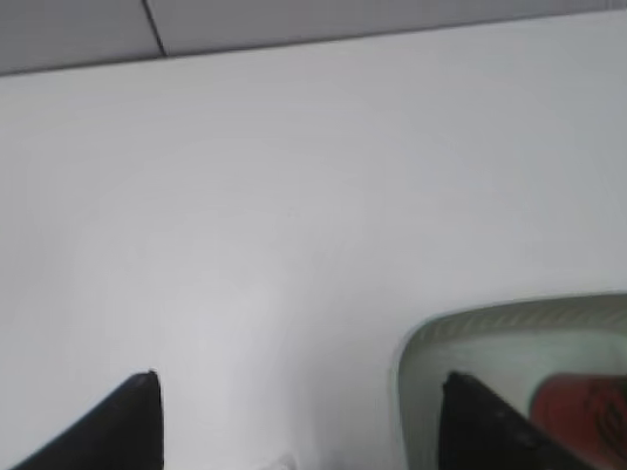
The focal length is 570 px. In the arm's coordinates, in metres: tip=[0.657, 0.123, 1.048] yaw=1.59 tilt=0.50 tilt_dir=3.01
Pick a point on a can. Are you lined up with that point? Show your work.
Can: pixel (599, 404)
Where the gripper would land: (261, 368)
Gap right in the picture ≈ 0.189 m
Gap up in the picture ≈ -0.015 m
Picture right, in the arm's axes = (cos(yaw), sin(yaw)) = (cos(1.59), sin(1.59)) = (-0.019, 1.000)
Picture up, in the arm's axes = (-sin(yaw), cos(yaw)) = (-1.000, -0.019)
Move = gap right × picture right + gap up × picture up = 0.189 × (-0.019, 1.000) + (-0.015) × (-1.000, -0.019) = (0.011, 0.189) m
Target = tip + move = (0.657, 0.123) + (0.011, 0.189) = (0.668, 0.312) m
Length of the move = √(0.011² + 0.189²) = 0.189 m
Lined up (within 0.02 m)? 0.189 ≥ 0.02, so no
